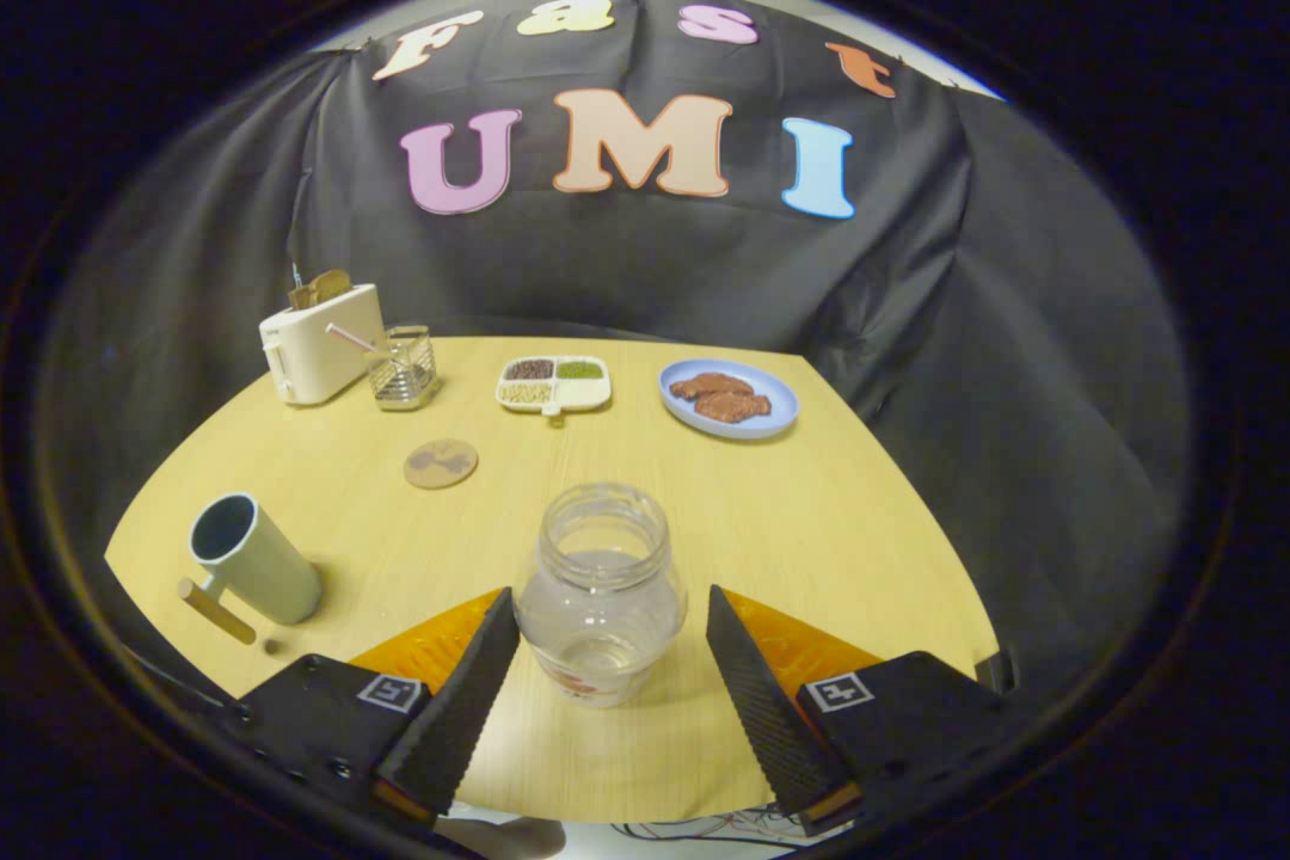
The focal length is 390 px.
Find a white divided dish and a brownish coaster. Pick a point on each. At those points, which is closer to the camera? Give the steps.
White divided dish: pixel (577, 395), depth ≈ 48.1 cm
Brownish coaster: pixel (440, 464), depth ≈ 37.5 cm
Depths: 37.5 < 48.1
Closer to the camera: brownish coaster
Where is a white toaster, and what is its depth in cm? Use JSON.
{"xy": [317, 362], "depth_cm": 43.6}
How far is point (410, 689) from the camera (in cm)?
6.3
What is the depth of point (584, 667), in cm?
12.1
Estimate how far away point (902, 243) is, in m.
0.573
